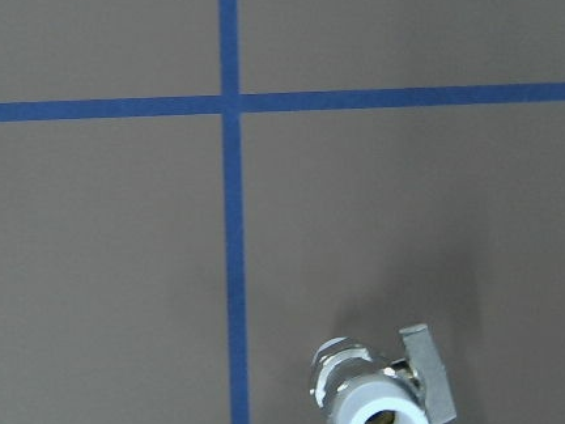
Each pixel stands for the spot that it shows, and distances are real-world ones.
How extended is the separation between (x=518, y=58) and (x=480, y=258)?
0.367ft

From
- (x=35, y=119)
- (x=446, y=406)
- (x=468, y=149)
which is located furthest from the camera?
(x=468, y=149)

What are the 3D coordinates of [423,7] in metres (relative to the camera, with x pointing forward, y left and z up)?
(0.334, -0.076, 0.112)

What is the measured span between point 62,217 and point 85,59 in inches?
3.41

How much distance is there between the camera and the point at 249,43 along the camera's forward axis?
1.071 ft

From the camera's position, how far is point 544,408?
0.351 meters

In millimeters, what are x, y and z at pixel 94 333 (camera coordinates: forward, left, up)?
(326, 102, -66)

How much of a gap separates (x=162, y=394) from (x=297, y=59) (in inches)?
7.75

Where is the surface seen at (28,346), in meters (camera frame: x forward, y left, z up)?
(0.323, 0.138, -0.073)

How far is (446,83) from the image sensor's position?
0.338 metres

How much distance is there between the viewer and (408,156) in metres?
0.338

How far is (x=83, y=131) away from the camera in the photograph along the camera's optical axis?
1.051 ft

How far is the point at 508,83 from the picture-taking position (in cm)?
34.1

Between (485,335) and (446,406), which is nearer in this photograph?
(446,406)

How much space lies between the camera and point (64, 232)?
32.2 centimetres

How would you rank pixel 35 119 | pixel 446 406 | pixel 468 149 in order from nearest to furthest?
pixel 446 406, pixel 35 119, pixel 468 149

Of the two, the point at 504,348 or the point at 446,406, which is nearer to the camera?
the point at 446,406

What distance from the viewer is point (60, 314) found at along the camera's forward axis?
0.324 metres

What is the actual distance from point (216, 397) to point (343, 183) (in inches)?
5.34

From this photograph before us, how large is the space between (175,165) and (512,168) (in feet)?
0.604

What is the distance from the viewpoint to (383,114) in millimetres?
335

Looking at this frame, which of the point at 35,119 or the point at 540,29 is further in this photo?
the point at 540,29

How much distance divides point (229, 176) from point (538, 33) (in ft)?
0.612
